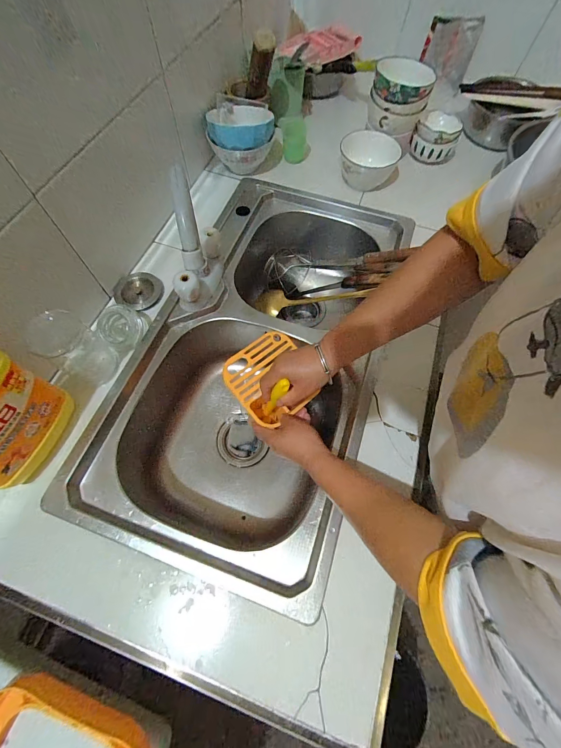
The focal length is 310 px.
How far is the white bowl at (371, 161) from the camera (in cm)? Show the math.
Opposite edges: (366, 129), (366, 192)
Physical size ≈ 14.2 cm
Size in pixels = 192 - 129 = 63 px
Depth = focal length * physical size / size in pixels = 310 * 14.2 / 63 = 69.9 cm
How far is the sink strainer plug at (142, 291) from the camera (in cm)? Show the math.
Opposite edges: (113, 291), (164, 291)
Physical size ≈ 9.5 cm
Size in pixels = 164 - 113 = 51 px
Depth = focal length * physical size / size in pixels = 310 * 9.5 / 51 = 57.7 cm
